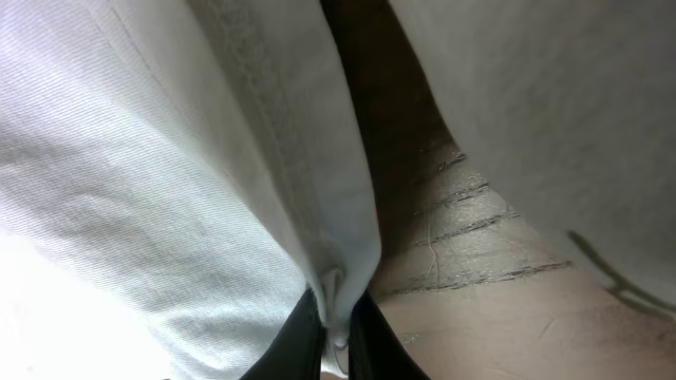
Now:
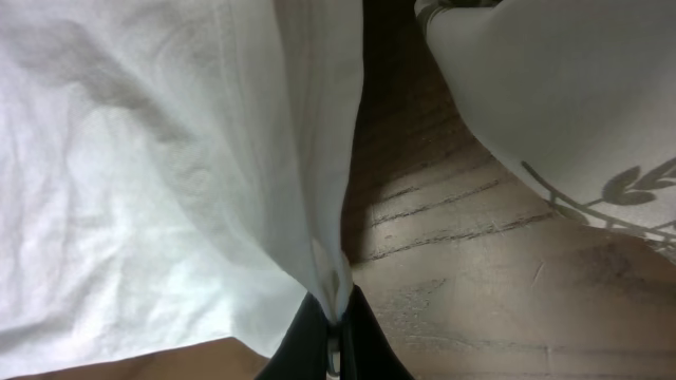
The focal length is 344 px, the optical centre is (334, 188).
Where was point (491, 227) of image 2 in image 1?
[483, 277]
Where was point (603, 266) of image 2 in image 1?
[641, 325]
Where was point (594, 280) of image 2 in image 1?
[624, 340]
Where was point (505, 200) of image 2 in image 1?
[504, 243]
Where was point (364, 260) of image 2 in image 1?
hidden
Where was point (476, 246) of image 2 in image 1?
[463, 298]
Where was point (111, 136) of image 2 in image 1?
out of view
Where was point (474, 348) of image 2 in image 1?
out of view
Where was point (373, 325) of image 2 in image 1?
on the gripper
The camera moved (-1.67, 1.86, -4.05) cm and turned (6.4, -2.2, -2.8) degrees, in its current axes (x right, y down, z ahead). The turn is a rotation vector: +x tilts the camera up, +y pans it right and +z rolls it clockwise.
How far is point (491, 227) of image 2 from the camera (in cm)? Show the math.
In image 1: (483, 277)
Lens distortion: small
Without the rotation = (483, 277) rotated by (-6.4, 2.2, 2.8) degrees = (499, 329)
Shift in y = 329 − 227 = 102 px
Pixels from centre = 329 − 188 = 141 px
Depth = (focal length × move down − pixels from centre × move ahead) / shift = (344 × 1.86 − 141 × (-4.05)) / 102 = (639.84 − (-571.05)) / 102 = 1210.89 / 102 = 11.9 cm
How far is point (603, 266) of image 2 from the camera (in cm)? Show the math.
In image 1: (641, 325)
Lens distortion: small
Without the rotation = (641, 325) rotated by (-6.4, 2.2, 2.8) degrees = (676, 395)
Shift in y = 395 − 266 = 129 px
Pixels from centre = 395 − 188 = 207 px
Depth = (focal length × move down − pixels from centre × move ahead) / shift = (344 × 1.86 − 207 × (-4.05)) / 129 = (639.84 − (-838.35)) / 129 = 1478.19 / 129 = 11.5 cm
